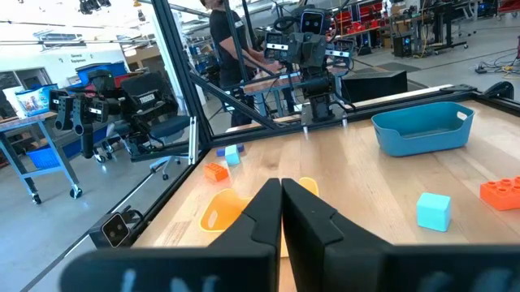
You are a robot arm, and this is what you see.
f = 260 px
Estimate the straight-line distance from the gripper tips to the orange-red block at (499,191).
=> 33.8 cm
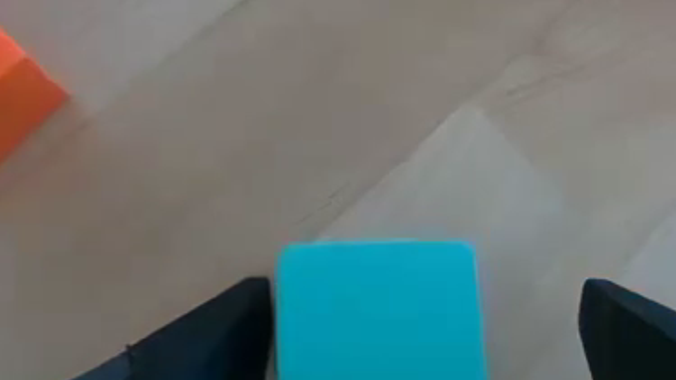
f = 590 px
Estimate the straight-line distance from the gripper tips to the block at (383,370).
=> 3.0 cm
